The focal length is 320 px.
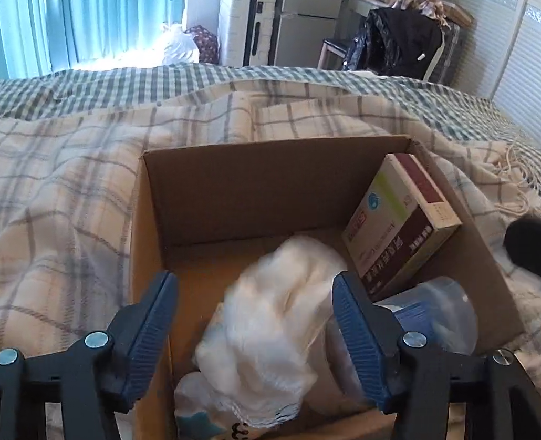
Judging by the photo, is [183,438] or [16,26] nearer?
[183,438]

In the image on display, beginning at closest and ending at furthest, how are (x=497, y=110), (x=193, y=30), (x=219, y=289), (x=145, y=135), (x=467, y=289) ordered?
(x=467, y=289)
(x=219, y=289)
(x=145, y=135)
(x=497, y=110)
(x=193, y=30)

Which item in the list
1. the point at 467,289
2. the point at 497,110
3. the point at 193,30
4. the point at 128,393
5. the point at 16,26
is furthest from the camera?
the point at 193,30

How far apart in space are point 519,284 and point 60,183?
468 mm

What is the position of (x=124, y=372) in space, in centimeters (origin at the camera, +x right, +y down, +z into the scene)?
(-3.5, 3.8, 6.7)

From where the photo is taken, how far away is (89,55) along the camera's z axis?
1.81 m

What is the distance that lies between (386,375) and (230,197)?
0.635 feet

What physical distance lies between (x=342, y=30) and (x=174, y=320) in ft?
7.26

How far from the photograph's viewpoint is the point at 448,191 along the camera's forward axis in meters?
0.21

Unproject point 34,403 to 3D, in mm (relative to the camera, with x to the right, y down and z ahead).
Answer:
(-57, 47, 54)

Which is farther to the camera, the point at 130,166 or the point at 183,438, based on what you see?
the point at 130,166

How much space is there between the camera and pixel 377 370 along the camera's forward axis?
7.3cm

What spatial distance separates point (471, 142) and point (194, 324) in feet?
1.55

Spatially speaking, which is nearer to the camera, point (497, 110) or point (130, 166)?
point (130, 166)

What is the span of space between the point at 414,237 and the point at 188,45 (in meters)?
1.61

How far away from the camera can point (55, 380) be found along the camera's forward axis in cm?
5.8

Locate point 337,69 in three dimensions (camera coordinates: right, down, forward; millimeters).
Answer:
(356, -764, 1513)

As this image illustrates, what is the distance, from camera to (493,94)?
2004mm

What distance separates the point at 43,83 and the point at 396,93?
62.2cm

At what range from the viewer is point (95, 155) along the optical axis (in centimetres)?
29.4

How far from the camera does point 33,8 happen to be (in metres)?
1.12

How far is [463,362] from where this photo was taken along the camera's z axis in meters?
0.07

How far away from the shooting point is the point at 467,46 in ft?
6.84
